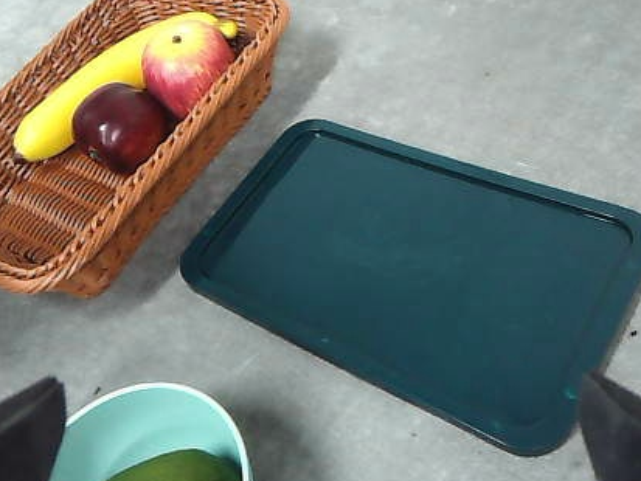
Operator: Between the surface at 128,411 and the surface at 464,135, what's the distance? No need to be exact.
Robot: About 29 centimetres.
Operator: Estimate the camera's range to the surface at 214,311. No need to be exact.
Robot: It's 45 centimetres away.
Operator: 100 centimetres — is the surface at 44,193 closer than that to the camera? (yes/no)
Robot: yes
